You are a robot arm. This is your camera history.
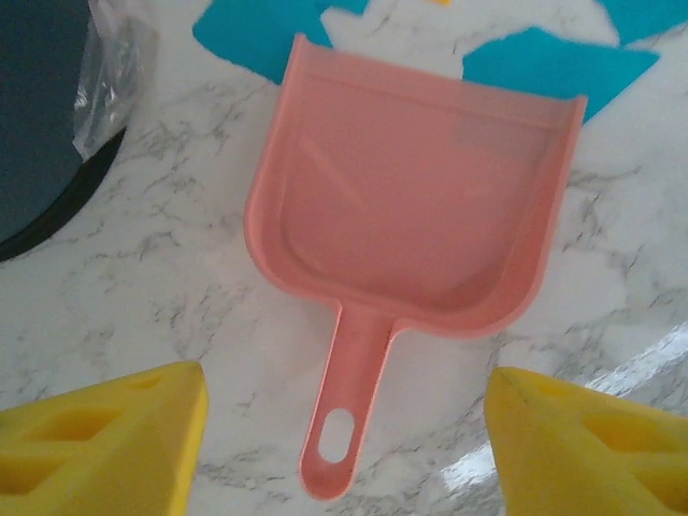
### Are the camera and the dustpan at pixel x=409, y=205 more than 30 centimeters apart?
No

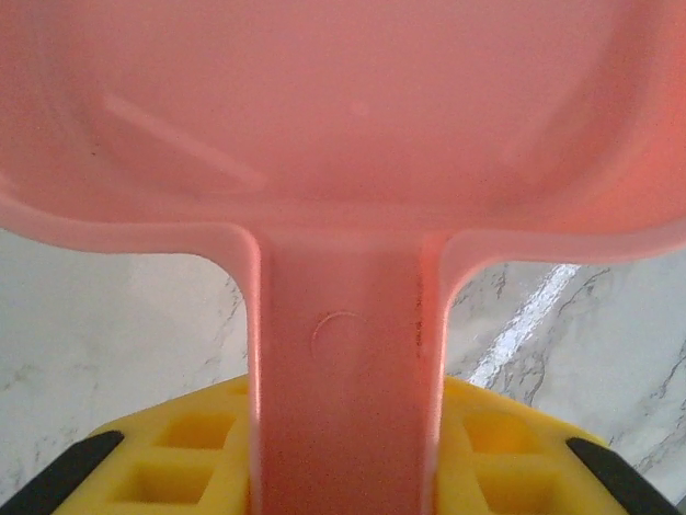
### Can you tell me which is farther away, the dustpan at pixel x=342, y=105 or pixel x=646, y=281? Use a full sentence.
Between the dustpan at pixel x=342, y=105 and pixel x=646, y=281, the object deeper in the scene is pixel x=646, y=281.

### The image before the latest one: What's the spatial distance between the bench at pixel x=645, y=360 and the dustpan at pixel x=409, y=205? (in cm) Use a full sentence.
Measured point to point, the bench at pixel x=645, y=360 and the dustpan at pixel x=409, y=205 are 13.7 centimeters apart.

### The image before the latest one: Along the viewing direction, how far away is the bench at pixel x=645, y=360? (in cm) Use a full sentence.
Looking through the camera, the bench at pixel x=645, y=360 is about 20.2 centimeters away.

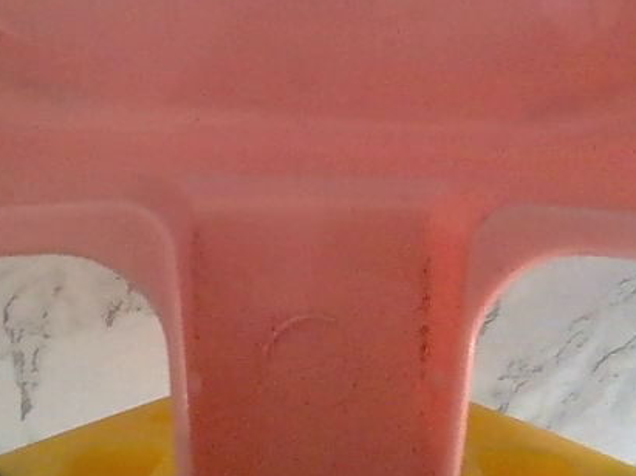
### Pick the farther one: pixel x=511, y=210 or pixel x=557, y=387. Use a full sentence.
Comparing pixel x=557, y=387 and pixel x=511, y=210, the more distant object is pixel x=557, y=387.

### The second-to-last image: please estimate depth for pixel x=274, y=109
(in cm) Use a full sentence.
From where the picture was taken, pixel x=274, y=109 is about 9.0 centimeters away.

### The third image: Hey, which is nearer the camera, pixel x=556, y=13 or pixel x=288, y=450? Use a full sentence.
From the camera's viewpoint, the closer of pixel x=556, y=13 and pixel x=288, y=450 is pixel x=288, y=450.

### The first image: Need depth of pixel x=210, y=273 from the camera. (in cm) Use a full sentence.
As far as I can tell, pixel x=210, y=273 is 23.0 centimeters from the camera.

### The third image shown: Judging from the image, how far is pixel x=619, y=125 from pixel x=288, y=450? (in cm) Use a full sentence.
A string stretched from pixel x=619, y=125 to pixel x=288, y=450 would measure 5.2 centimeters.

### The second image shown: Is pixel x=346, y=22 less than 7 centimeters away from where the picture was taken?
No

